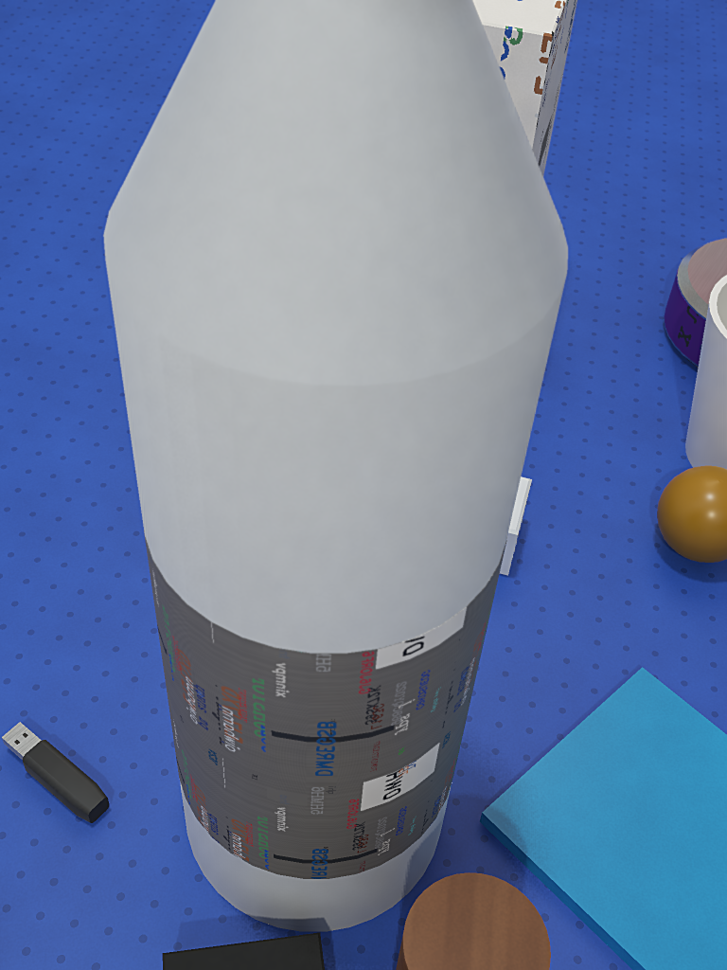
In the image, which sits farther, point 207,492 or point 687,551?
point 687,551

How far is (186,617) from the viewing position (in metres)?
0.251

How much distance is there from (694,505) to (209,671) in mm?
249

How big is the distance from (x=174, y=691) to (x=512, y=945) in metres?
0.107

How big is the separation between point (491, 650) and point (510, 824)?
0.247 feet

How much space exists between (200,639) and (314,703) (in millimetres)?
30

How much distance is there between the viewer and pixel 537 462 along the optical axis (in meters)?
0.500

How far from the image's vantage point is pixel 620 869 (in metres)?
0.365

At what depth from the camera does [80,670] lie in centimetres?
41.4

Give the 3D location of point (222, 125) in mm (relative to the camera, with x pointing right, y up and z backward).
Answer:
(-22, 57, -176)

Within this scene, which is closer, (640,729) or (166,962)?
(166,962)

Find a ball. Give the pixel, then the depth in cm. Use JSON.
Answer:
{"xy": [696, 513], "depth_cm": 44.0}

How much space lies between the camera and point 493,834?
1.239 feet

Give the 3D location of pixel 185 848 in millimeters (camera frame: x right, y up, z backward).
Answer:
(-59, -121, -369)

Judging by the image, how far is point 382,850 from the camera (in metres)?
0.320

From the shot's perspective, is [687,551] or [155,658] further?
[687,551]

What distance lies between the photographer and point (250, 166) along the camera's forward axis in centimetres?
17.4

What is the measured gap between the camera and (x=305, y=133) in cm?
17.0
